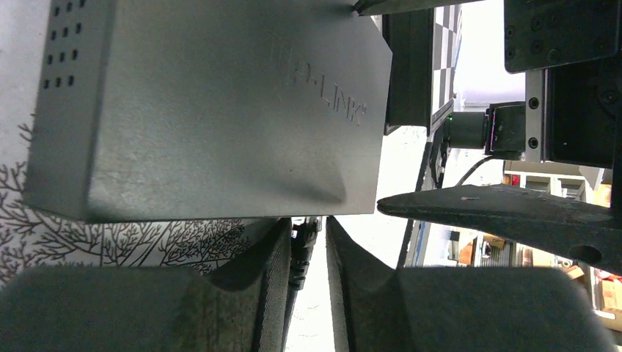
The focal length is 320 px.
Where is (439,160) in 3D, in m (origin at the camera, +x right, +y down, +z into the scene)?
(0.209, -0.030, 0.516)

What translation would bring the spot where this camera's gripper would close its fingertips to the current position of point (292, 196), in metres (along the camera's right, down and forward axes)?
(-0.005, -0.013, -0.041)

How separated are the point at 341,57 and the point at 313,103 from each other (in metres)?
0.031

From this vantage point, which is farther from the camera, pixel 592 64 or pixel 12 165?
pixel 592 64

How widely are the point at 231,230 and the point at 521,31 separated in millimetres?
160

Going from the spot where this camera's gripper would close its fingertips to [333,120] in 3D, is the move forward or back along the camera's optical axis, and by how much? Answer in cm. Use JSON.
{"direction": "back", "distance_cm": 1.9}

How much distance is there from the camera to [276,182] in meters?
0.100

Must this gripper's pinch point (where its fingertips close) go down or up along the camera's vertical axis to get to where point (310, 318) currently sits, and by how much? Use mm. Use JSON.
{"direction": "down", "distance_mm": 64}

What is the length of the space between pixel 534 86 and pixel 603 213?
0.069 m

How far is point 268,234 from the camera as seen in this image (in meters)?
0.118

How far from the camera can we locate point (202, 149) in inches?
2.86

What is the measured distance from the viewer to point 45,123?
62 millimetres

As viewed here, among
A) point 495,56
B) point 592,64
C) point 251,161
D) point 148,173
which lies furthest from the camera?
point 495,56

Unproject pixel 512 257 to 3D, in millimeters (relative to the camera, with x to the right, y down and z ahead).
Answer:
(2198, 863, 3437)

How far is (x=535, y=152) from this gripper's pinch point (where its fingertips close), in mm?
121

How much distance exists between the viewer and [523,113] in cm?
45.2

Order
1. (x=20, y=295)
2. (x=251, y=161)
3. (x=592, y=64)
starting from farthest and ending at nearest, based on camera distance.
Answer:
(x=592, y=64)
(x=251, y=161)
(x=20, y=295)

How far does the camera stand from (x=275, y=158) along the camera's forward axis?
98 millimetres

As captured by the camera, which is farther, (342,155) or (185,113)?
(342,155)

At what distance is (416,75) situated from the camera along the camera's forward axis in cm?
25.0

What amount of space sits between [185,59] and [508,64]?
158 mm

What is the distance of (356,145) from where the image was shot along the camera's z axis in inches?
6.11

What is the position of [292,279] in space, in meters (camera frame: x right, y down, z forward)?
(-0.009, 0.045, 0.140)

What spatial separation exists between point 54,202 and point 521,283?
74mm

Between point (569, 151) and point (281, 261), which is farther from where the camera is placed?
point (569, 151)

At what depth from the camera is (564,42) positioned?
131mm
